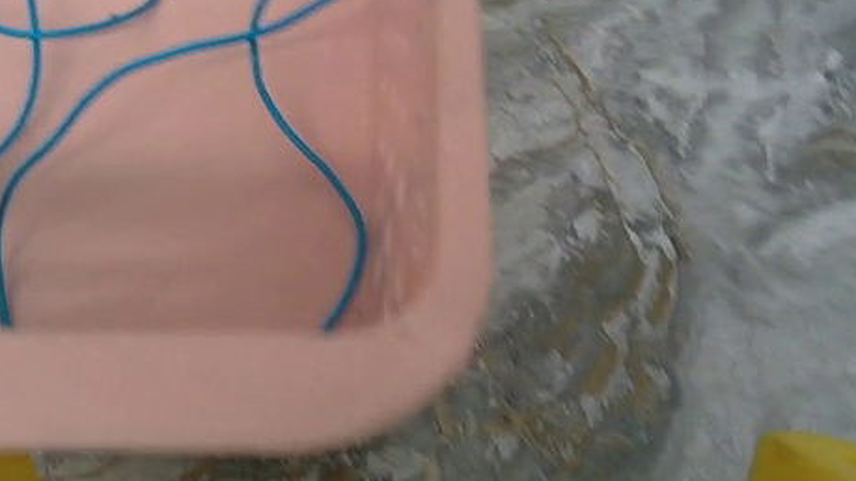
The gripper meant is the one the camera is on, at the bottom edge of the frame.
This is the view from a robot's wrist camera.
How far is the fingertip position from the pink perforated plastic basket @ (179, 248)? 0.084 m from the fingertips.
